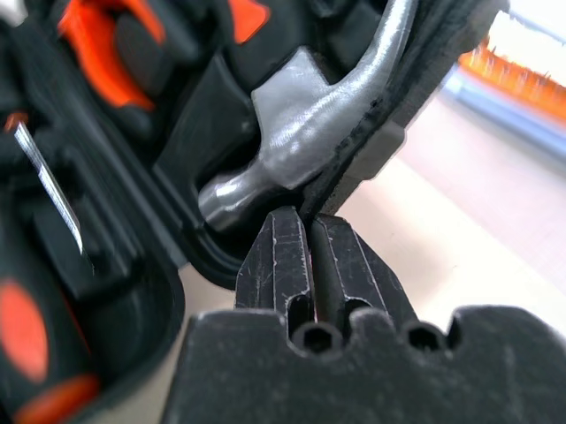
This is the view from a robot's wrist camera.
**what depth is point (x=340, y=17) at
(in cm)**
about 10.0 cm

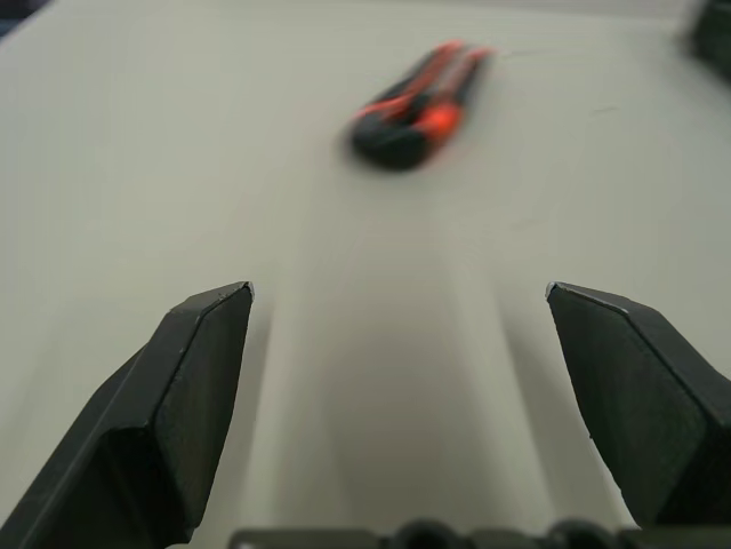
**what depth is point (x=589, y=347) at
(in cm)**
about 8.4 cm

